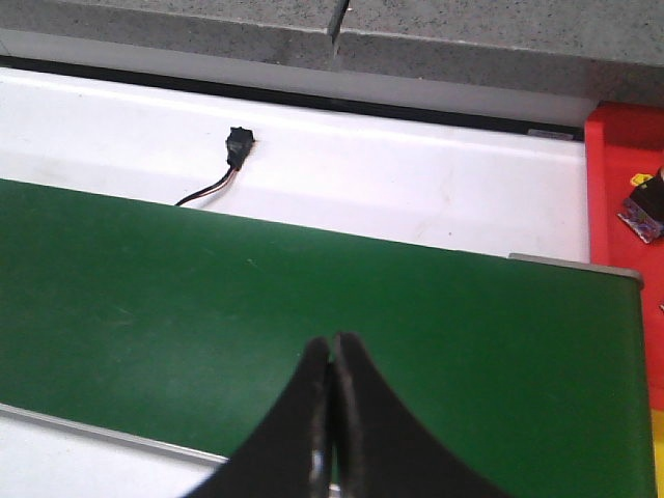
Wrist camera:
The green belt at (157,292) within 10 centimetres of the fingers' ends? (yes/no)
No.
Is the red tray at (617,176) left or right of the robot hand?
right
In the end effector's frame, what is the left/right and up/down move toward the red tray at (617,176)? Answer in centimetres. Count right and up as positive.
[23.4, -3.2]
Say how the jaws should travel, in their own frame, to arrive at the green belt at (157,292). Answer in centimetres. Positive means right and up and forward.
[-11.2, -7.4, 19.1]
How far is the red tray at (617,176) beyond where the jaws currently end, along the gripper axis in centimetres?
32.1
